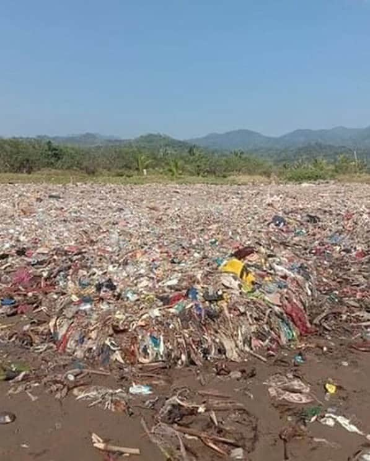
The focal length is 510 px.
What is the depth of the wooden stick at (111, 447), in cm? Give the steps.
Opposite edges: (91, 437), (140, 454)
True size: about 34.8 cm
Size in pixels = sqrt((140 - 91)^2 + (454 - 437)^2) = 52 px
Depth = focal length * true size / size in pixels = 510 * 34.8 / 52 = 341.3 cm
